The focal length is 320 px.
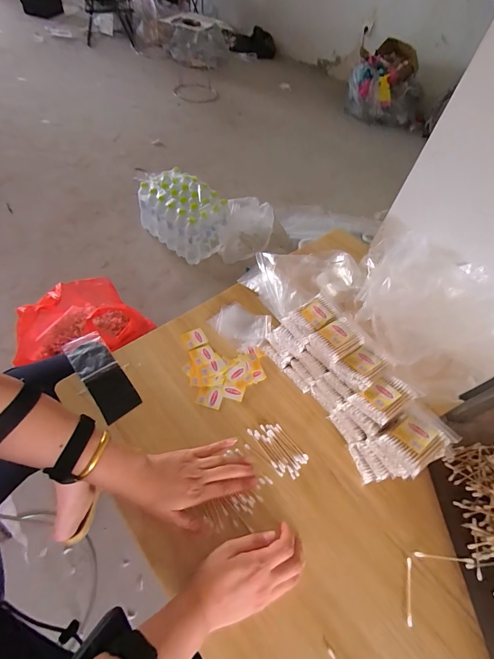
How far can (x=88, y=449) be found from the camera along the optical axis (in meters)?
0.388

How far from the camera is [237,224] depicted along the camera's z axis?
4.996 feet

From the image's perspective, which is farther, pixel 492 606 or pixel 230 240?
pixel 230 240

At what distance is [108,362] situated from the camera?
57.6 cm

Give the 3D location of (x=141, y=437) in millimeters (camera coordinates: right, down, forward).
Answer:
(-169, 173, 507)

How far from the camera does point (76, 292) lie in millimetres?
1026

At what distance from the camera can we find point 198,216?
1.357m

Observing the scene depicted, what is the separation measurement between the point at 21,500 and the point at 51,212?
4.361ft

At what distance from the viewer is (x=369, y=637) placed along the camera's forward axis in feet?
1.290

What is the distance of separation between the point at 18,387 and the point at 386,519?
1.708 ft

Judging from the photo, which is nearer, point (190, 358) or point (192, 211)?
point (190, 358)

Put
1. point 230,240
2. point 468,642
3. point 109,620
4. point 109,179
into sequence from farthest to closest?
point 109,179 → point 230,240 → point 468,642 → point 109,620

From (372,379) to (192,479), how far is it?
29.5cm

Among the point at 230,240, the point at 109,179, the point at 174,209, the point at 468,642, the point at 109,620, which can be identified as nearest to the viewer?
the point at 109,620

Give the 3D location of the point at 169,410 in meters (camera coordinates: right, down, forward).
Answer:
(-0.132, 0.137, 0.538)

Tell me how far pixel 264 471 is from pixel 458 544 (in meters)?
0.284

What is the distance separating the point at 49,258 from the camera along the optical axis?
1.389 meters

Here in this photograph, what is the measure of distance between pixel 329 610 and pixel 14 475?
513mm

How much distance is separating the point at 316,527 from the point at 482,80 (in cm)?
76.9

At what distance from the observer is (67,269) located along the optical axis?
54.54 inches

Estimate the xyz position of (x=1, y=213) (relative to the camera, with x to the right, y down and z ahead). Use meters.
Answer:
(-1.202, -0.567, 1.536)

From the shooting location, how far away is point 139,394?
0.552 meters

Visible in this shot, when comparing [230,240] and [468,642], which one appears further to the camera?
[230,240]
